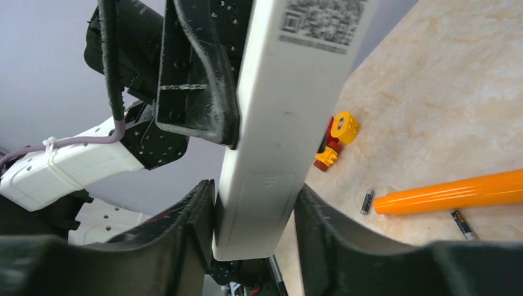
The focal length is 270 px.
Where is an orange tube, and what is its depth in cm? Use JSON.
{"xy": [494, 189], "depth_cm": 28.7}
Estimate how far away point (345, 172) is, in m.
0.505
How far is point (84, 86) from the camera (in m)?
0.586
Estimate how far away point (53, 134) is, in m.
0.615
